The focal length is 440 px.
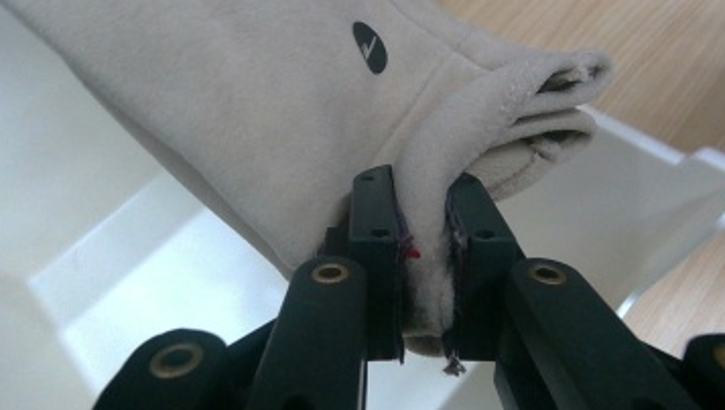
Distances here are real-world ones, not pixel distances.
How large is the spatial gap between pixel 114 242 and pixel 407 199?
27.0cm

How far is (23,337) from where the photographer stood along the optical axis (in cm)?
24.3

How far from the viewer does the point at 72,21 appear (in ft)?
0.335

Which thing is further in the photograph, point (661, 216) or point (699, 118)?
point (699, 118)

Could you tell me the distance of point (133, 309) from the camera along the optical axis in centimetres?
27.5

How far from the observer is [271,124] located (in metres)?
0.123

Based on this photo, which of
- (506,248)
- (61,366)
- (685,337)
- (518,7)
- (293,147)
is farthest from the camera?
(518,7)

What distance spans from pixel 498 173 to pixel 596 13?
0.946ft

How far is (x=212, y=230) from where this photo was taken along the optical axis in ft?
0.960

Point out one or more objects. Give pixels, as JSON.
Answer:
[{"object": "small dark logo", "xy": [370, 45]}]

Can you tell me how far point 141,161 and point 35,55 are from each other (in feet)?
0.303

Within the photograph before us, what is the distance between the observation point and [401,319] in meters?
0.085

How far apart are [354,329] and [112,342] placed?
261 mm

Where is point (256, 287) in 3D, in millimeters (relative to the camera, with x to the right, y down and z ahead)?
(-63, 49, 268)

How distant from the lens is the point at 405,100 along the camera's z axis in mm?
153

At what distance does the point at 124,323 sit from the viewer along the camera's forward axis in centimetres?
27.2

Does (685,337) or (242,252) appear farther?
(242,252)

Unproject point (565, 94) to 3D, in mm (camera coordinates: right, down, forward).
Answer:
(54, -29, 115)
